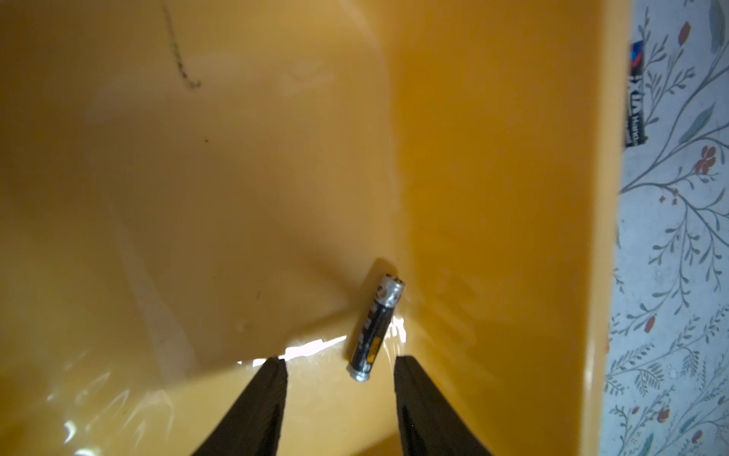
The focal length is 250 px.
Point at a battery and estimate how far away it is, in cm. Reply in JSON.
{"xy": [391, 287], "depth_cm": 9.9}
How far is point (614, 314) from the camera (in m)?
0.14
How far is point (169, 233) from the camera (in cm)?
8.1
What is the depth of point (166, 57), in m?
0.07
